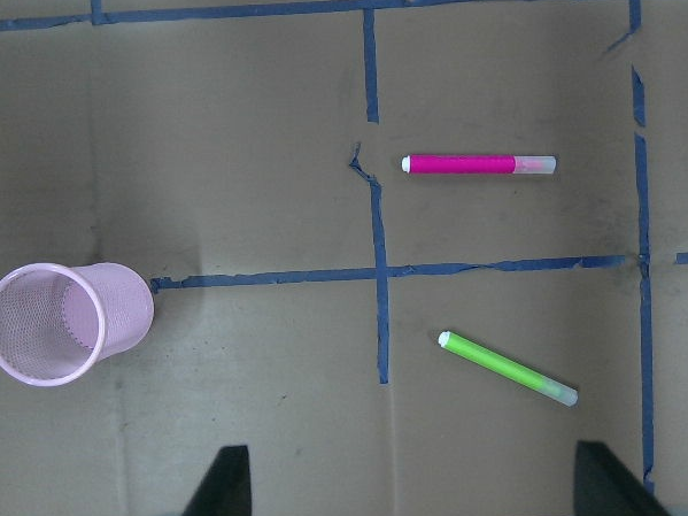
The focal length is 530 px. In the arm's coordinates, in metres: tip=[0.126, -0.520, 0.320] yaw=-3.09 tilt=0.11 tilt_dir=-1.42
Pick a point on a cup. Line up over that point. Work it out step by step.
Cup: pixel (71, 321)
Spot straight below the gripper: (388, 334)
Error right in the picture ≈ -0.279 m
Error up in the picture ≈ 0.016 m
Picture right, in the arm's axes = (cos(yaw), sin(yaw)) = (cos(-3.09), sin(-3.09)) = (-0.999, -0.052)
Picture up, in the arm's axes = (-sin(yaw), cos(yaw)) = (0.052, -0.999)
Move = error right × picture right + error up × picture up = -0.279 × (-0.999, -0.052) + 0.016 × (0.052, -0.999) = (0.280, -0.001) m
New position = tip + move = (0.126, -0.520) + (0.280, -0.001) = (0.406, -0.521) m
Length of the move = √(0.280² + (-0.001)²) = 0.280 m
Lined up before moving (within 0.02 m)? 0.280 ≥ 0.02, so no
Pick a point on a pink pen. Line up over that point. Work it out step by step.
Pink pen: pixel (478, 164)
Spot straight below the gripper: (388, 334)
Error right in the picture ≈ 0.081 m
Error up in the picture ≈ 0.149 m
Picture right, in the arm's axes = (cos(yaw), sin(yaw)) = (cos(-3.09), sin(-3.09)) = (-0.999, -0.052)
Picture up, in the arm's axes = (-sin(yaw), cos(yaw)) = (0.052, -0.999)
Move = error right × picture right + error up × picture up = 0.081 × (-0.999, -0.052) + 0.149 × (0.052, -0.999) = (-0.073, -0.153) m
New position = tip + move = (0.126, -0.520) + (-0.073, -0.153) = (0.053, -0.673) m
Length of the move = √((-0.073)² + (-0.153)²) = 0.170 m
Lined up before moving (within 0.02 m)? 0.170 ≥ 0.02, so no
